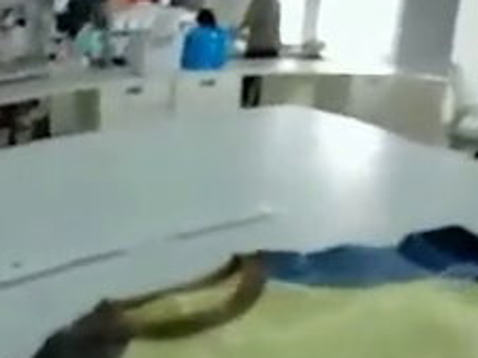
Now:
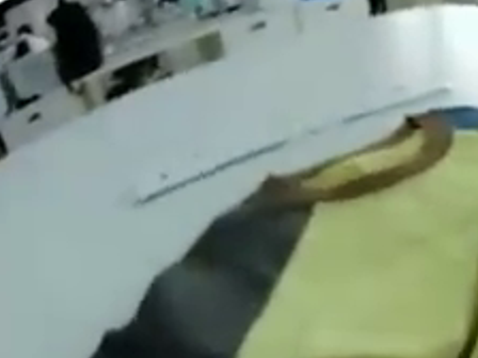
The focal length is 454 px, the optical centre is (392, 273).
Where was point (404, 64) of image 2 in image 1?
[242, 179]
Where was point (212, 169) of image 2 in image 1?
[57, 268]
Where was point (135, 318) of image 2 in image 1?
out of view
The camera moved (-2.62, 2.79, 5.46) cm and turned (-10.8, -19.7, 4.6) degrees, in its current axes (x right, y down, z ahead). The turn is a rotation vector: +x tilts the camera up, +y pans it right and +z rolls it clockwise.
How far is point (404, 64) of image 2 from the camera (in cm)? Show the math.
Same point in image 1: (242, 179)
Lens distortion: too large to triangulate
Estimated depth ~ 48.3 cm
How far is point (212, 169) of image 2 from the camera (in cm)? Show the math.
Same point in image 1: (57, 268)
Lens distortion: too large to triangulate
Estimated depth ~ 31.8 cm
